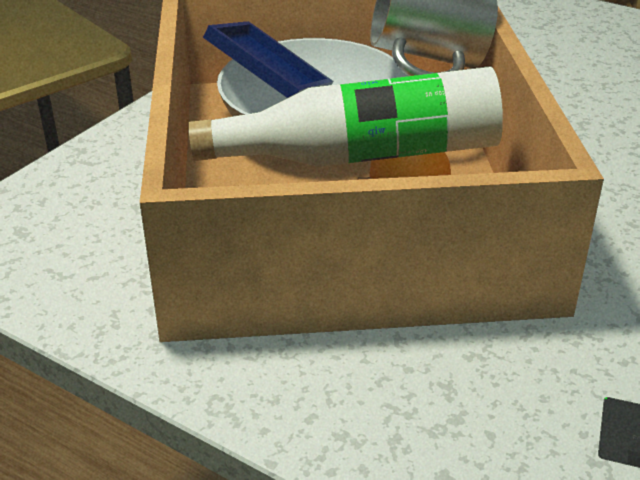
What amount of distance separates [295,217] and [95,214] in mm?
249

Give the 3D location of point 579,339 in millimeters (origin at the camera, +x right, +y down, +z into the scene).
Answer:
(184, 71, 655)

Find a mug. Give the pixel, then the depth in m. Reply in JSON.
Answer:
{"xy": [435, 31], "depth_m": 0.780}

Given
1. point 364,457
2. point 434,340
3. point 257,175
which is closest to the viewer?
point 364,457

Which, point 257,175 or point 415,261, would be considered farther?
point 257,175

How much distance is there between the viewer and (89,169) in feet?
2.735

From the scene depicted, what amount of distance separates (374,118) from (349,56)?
25.6cm

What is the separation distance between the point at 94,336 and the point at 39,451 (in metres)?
0.921

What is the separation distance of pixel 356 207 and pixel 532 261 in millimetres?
135

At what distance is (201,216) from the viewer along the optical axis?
59.1cm

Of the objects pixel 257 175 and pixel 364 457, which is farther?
pixel 257 175

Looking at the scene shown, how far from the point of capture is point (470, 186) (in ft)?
1.955

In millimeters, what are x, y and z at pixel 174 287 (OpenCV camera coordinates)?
(-98, 32, 624)

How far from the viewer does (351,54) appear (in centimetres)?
91.0

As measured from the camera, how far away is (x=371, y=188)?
0.593 m

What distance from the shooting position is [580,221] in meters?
0.621

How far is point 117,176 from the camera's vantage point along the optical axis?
824 millimetres

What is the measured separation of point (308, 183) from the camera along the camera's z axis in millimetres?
598
